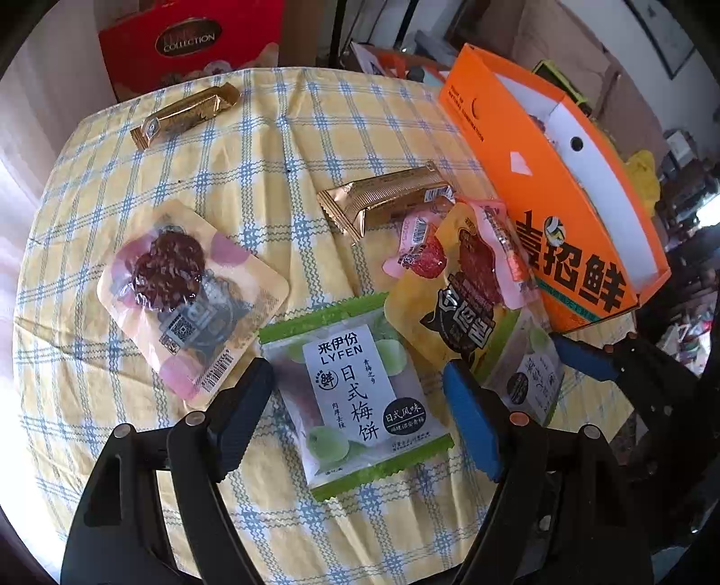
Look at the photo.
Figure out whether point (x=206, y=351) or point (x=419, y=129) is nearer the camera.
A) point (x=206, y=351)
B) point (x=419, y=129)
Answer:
A
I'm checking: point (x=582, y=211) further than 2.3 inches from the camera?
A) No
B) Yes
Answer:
B
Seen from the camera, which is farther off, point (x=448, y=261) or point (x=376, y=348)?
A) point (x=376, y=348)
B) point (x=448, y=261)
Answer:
B
